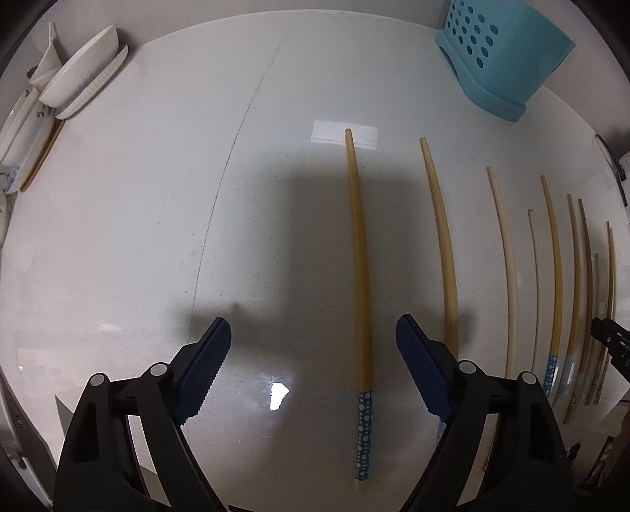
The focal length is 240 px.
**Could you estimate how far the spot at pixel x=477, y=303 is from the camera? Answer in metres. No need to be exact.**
About 0.12 metres

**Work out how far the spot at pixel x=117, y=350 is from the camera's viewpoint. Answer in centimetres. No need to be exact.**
About 12 centimetres

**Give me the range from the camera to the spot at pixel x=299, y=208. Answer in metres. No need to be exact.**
About 0.13 metres

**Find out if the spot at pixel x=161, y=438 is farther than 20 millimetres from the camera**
Yes

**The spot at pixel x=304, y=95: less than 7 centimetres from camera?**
No

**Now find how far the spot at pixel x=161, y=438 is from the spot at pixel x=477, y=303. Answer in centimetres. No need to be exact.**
About 16 centimetres

